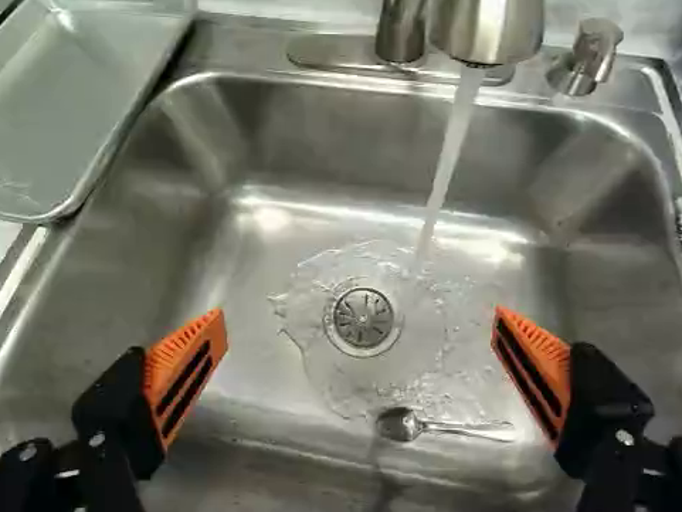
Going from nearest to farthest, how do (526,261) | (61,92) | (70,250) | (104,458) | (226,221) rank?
(104,458) → (70,250) → (61,92) → (526,261) → (226,221)

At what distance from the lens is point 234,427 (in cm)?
43.7

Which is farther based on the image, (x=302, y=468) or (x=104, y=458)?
(x=302, y=468)

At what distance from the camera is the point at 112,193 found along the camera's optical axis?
34.3 cm

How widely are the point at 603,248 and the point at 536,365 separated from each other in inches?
12.38

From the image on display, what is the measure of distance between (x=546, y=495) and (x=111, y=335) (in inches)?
19.53

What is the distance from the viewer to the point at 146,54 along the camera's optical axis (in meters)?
0.396

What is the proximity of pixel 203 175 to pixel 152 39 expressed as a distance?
17.1 cm

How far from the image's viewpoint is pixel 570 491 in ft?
1.146

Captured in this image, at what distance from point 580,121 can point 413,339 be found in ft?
1.063

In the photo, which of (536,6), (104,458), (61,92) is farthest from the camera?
(61,92)

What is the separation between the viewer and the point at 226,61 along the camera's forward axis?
0.391 m

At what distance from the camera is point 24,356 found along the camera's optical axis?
29.3 cm

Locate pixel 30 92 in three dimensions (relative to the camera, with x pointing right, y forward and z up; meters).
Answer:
(-0.355, 0.385, 0.187)

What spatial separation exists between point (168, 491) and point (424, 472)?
0.912 feet

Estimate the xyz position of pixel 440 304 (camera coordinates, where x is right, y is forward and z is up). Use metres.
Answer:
(0.139, 0.469, -0.067)

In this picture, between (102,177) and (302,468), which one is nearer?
(102,177)

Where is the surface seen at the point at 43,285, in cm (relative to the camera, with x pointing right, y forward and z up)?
(-26.1, 30.7, -2.6)

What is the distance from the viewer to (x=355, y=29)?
40.1 cm

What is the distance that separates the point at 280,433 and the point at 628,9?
64.2 centimetres

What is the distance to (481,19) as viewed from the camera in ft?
0.442

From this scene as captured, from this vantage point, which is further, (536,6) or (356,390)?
(356,390)

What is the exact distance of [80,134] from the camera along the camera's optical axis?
1.170 ft
